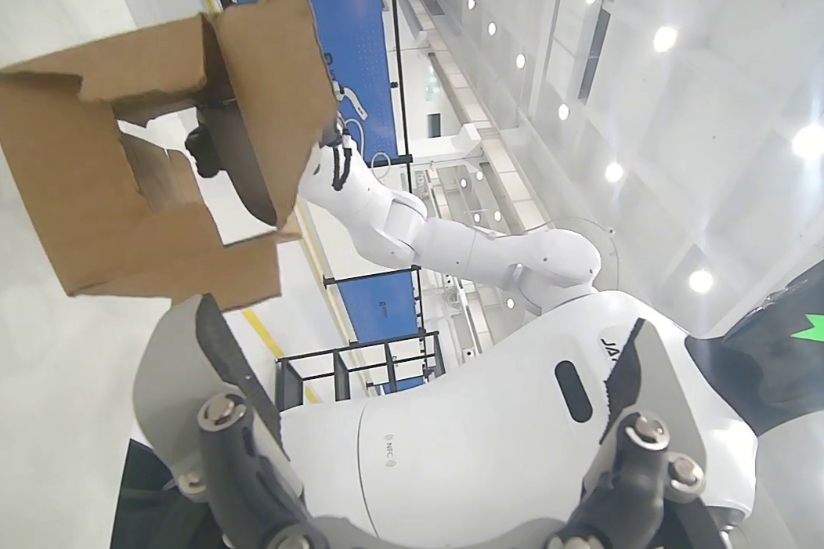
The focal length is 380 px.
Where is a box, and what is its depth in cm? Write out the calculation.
Position in the image: (121, 218)
Endpoints: (139, 30), (237, 307)
Apparent size = sqrt((237 - 139)**2 + (307 - 30)**2) = 294 px
Physical size ~ 9.9 cm
Distance from the camera = focal length * physical size / apparent size = 380 * 9.9 / 294 = 12.8 cm
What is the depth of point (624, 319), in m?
0.432
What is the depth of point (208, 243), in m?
0.137
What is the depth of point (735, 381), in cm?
44.2
